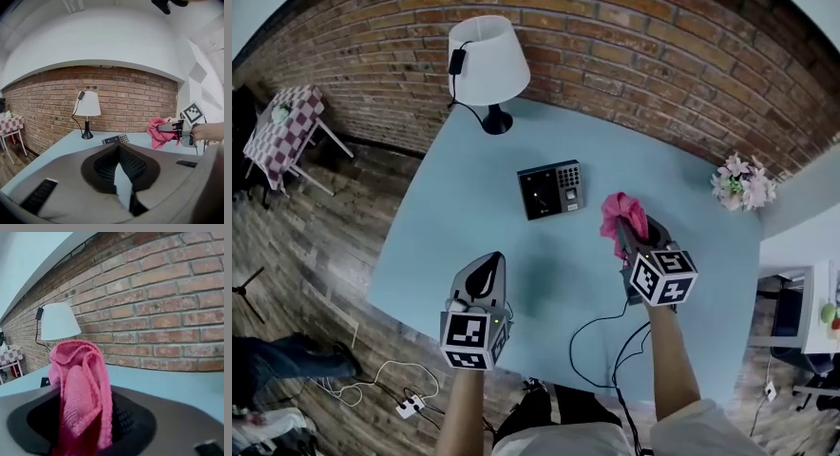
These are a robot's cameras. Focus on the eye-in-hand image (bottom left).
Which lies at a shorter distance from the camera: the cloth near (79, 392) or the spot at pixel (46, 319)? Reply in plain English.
The cloth near (79, 392), it seems.
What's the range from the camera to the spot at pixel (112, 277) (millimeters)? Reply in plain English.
Looks like 441 mm.
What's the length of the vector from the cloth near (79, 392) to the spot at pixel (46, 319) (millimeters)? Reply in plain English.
About 465 mm.
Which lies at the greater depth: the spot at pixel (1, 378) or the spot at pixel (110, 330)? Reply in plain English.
The spot at pixel (1, 378) is the farther one.
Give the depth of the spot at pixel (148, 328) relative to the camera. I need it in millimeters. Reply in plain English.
It's about 443 mm away.
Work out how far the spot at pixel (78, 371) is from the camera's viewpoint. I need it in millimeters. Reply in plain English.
Roughly 82 mm.
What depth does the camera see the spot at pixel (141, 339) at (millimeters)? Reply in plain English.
470 mm or so.
